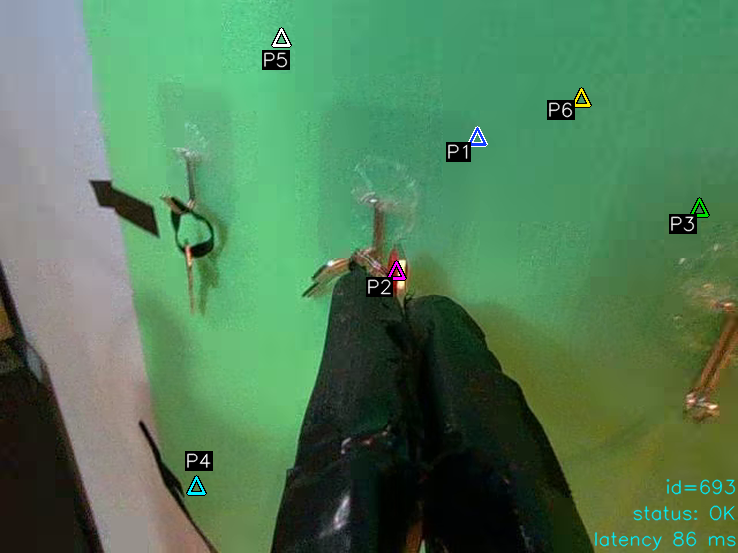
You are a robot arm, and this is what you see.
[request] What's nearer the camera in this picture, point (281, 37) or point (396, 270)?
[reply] In this photo, of point (281, 37) and point (396, 270), the one closer to the camera is point (396, 270).
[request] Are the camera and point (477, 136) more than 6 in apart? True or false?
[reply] False
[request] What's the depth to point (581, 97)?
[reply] The distance between the lens and point (581, 97) is 3.8 in.
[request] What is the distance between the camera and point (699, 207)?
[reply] By my estimate, point (699, 207) is 3.5 in from the camera.
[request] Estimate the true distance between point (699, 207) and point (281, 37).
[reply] The distance separating point (699, 207) and point (281, 37) is roughly 4.9 in.
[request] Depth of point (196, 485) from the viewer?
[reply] From where the picture was taken, point (196, 485) is about 13.0 in away.
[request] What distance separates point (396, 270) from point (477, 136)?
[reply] distance from point (396, 270) to point (477, 136) is roughly 1.5 in
